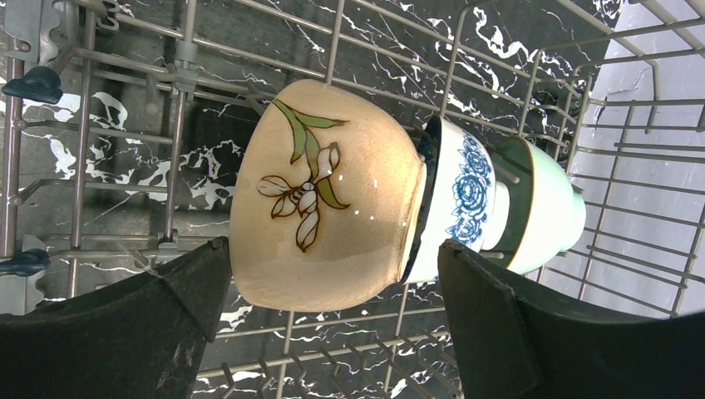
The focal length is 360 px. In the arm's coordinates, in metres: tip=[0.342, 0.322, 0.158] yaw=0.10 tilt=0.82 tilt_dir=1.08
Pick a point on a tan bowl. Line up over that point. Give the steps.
Tan bowl: pixel (328, 195)
Going straight down, the gripper lands at: (334, 245)
Offset right in the picture ≈ -0.005 m
Offset up in the picture ≈ 0.023 m
Picture right, in the arm's axes = (cos(yaw), sin(yaw)) = (cos(0.10), sin(0.10)) = (0.995, 0.100)
Picture up, in the arm's axes = (-sin(yaw), cos(yaw)) = (-0.100, 0.995)
Move = offset right · picture right + offset up · picture up = -0.005 · (0.995, 0.100) + 0.023 · (-0.100, 0.995) = (-0.007, 0.022) m
Goal = tip + move = (0.342, 0.322) + (-0.007, 0.022) = (0.335, 0.344) m
Distance to move = √((-0.007)² + 0.022²) = 0.023 m
Lined up before the move (within 0.02 m)? 0.023 ≥ 0.02, so no
